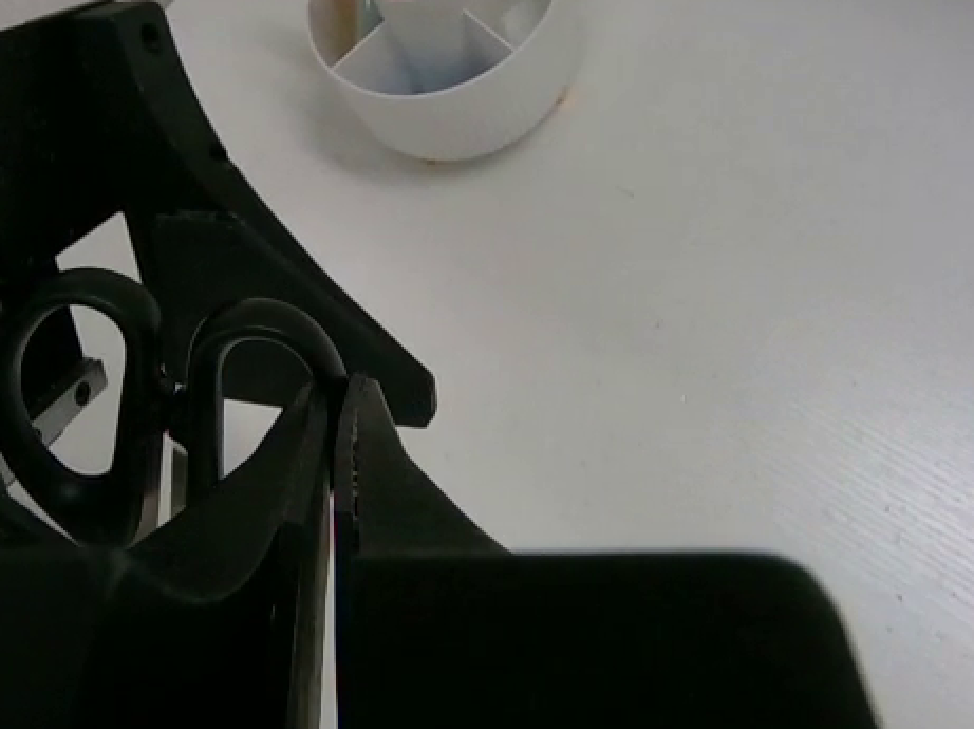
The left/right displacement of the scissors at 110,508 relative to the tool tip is 4.4 centimetres left.
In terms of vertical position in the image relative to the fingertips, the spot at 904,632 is further down.
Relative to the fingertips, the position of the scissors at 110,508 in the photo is lower.
